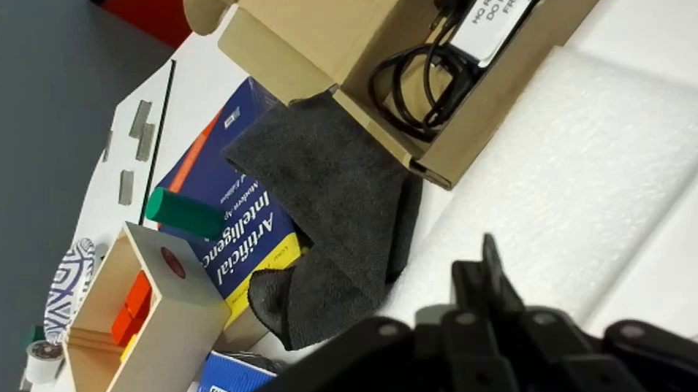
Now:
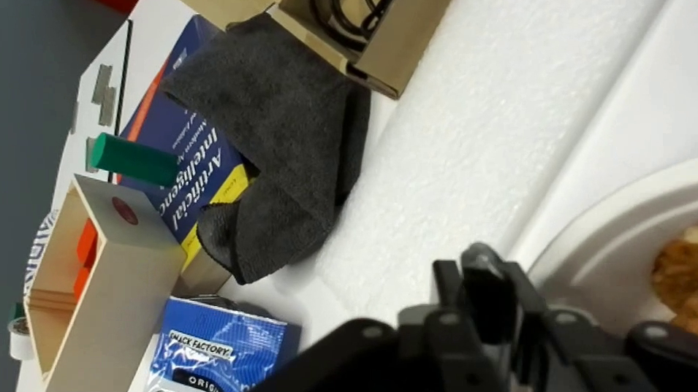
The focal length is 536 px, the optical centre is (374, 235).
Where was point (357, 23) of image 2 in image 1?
[419, 118]
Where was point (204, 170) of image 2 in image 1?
[253, 231]
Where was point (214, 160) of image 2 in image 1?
[265, 224]
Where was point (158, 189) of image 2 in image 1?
[202, 240]
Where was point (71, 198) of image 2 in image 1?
[121, 245]
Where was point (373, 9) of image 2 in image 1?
[434, 105]
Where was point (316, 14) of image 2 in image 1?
[374, 97]
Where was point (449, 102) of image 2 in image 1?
[505, 204]
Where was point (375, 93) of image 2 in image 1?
[427, 181]
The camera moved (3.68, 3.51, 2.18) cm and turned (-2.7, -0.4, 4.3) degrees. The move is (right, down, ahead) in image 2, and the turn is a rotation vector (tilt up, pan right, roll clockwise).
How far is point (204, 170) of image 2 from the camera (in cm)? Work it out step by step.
Same point in image 1: (253, 231)
Lens distortion: small
Without the rotation = (253, 231) rotated by (2.7, 0.4, -4.3) degrees = (256, 215)
Disparity in x = 256 - 204 = 52 px
Pixels from centre = 256 - 374 = -118 px
Depth = (focal length × move right - pixels from centre × move ahead) / disparity = (536 × 3.68 - (-118) × 2.18) / 52 = (1972.48 - (-257.24)) / 52 = 2229.72 / 52 = 42.9 cm
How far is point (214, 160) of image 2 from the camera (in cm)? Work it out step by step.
Same point in image 1: (265, 224)
Lens distortion: small
Without the rotation = (265, 224) rotated by (2.7, 0.4, -4.3) degrees = (267, 207)
Disparity in x = 267 - 214 = 53 px
Pixels from centre = 267 - 374 = -107 px
Depth = (focal length × move right - pixels from centre × move ahead) / disparity = (536 × 3.68 - (-107) × 2.18) / 53 = (1972.48 - (-233.26)) / 53 = 2205.74 / 53 = 41.6 cm
